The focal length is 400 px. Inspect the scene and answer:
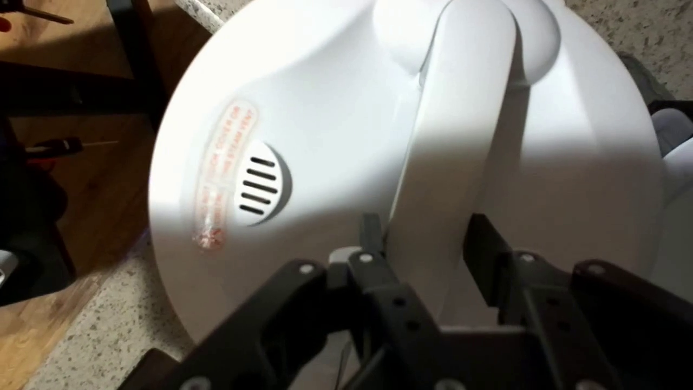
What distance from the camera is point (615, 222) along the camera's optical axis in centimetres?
18.6

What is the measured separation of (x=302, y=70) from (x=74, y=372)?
1.689 ft

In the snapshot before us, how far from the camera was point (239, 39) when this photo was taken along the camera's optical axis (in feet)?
0.589

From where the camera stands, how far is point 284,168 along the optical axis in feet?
0.610

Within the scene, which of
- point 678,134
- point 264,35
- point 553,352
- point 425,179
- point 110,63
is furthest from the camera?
point 110,63

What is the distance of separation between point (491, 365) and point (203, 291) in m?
0.155

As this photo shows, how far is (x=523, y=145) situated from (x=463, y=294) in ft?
0.243

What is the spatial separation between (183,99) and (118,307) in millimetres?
388

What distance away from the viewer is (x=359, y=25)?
173mm

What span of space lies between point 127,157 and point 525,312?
55.48 inches

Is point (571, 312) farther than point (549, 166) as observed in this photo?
No

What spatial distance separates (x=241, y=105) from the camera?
0.589 ft

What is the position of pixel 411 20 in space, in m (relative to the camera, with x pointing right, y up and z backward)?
(0.026, 0.073, -0.165)

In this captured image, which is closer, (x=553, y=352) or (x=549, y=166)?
(x=553, y=352)

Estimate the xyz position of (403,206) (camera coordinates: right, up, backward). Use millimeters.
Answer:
(21, -4, -154)

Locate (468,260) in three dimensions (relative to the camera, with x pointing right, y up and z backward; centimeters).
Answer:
(4.8, -2.6, -16.2)

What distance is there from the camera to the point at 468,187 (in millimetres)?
153

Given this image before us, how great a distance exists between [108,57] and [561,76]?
4.560 feet

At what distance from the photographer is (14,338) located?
1.394m

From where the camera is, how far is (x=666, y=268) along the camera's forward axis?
1.320 feet

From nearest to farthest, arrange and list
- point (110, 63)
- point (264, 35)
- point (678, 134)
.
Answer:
1. point (264, 35)
2. point (678, 134)
3. point (110, 63)

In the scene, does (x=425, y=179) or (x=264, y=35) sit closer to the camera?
(x=425, y=179)

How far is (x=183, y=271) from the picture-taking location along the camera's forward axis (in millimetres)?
197
